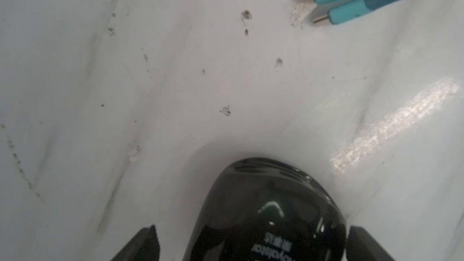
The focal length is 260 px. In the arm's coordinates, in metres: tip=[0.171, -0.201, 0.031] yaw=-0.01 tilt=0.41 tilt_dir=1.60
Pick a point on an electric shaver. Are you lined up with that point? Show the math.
Electric shaver: at (259, 247)
Spot straight below the gripper: (253, 243)
Error right in the image ≈ 0.002 m
Error up in the image ≈ 0.004 m
Image right, in the arm's axes = (cos(yaw), sin(yaw)) = (cos(-0.01), sin(-0.01)) = (1.000, -0.010)
Image up, in the arm's axes = (-sin(yaw), cos(yaw)) = (0.010, 1.000)
Move = error right · image right + error up · image up = 0.002 · (1.000, -0.010) + 0.004 · (0.010, 1.000) = (0.002, 0.004) m
New position = tip + move = (0.171, -0.201) + (0.002, 0.004) = (0.173, -0.197) m
Distance to move = √(0.002² + 0.004²) = 0.004 m
Lined up (within 0.02 m)? 0.004 < 0.02, so yes
